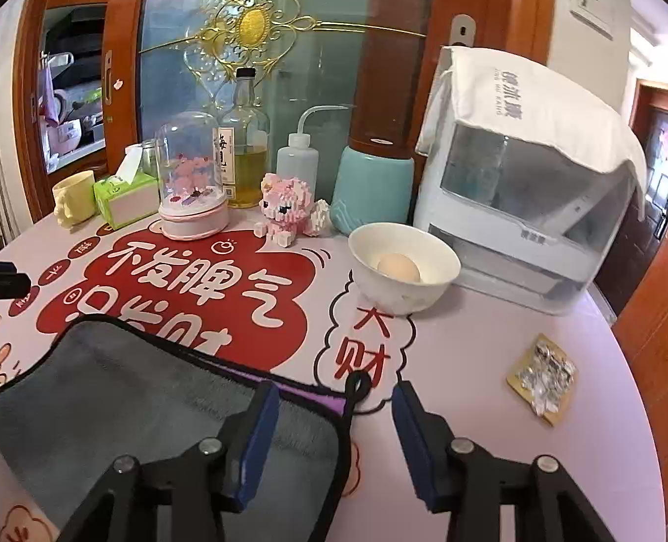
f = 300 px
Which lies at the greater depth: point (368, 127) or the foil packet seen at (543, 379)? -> Of the two, point (368, 127) and the foil packet seen at (543, 379), the farther is point (368, 127).
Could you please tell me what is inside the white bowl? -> A light brown egg is in the white bowl.
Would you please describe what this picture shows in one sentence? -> Two dark gripper jaws reach over a table with a printed pink and red covering, where a grey cloth, a bowl, a bottle, small pink decorations and a cloth-topped white container are set out.
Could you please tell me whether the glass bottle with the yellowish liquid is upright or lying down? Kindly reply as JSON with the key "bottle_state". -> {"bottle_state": "upright"}
